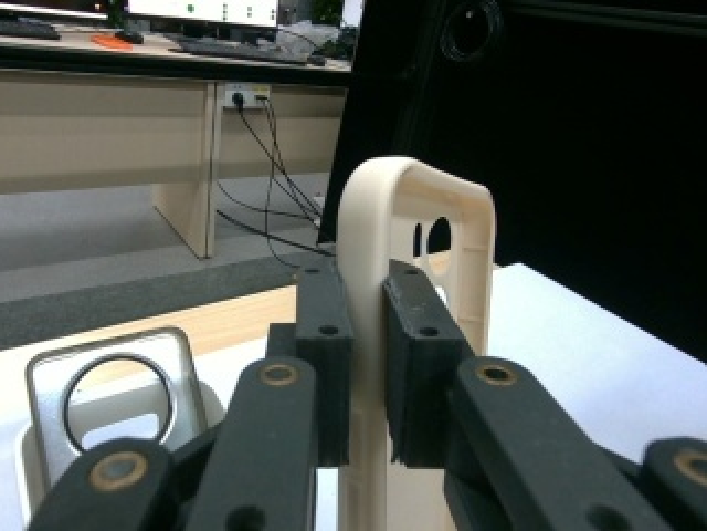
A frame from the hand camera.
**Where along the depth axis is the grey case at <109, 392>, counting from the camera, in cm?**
About 24.0 cm.

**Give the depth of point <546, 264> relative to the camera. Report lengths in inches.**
About 49.8 in.

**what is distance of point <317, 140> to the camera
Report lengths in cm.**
About 187.0 cm.

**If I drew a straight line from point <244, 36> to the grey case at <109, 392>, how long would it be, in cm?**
About 193.5 cm.

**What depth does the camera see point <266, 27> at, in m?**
About 1.907 m.

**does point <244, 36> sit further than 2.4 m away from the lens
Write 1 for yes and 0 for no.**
0

